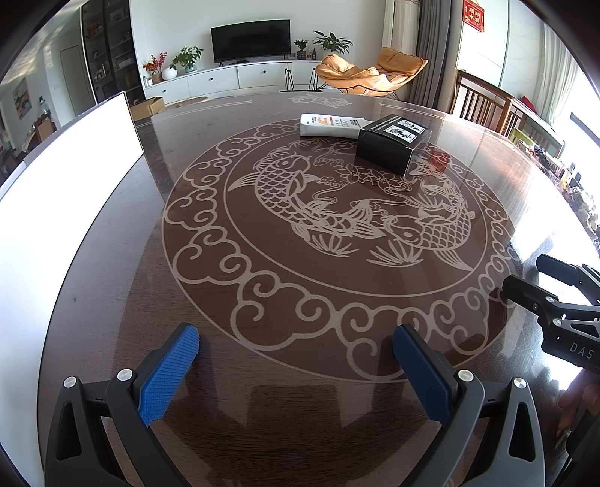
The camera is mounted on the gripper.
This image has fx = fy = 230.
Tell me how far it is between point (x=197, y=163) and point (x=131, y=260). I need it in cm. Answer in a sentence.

A string stretched from point (x=197, y=163) to point (x=131, y=260) would measure 12.8 centimetres.

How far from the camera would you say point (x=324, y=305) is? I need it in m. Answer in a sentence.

The camera sees point (x=324, y=305) at a depth of 0.123 metres.

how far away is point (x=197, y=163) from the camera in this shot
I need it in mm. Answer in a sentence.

The camera is separated from point (x=197, y=163) by 214 millimetres.

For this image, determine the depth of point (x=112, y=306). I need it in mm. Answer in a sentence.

Seen from the camera, point (x=112, y=306) lies at a depth of 118 millimetres.

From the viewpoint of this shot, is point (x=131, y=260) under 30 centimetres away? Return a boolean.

True

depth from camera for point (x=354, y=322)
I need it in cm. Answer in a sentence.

Seen from the camera, point (x=354, y=322) lies at a depth of 11.7 centimetres.

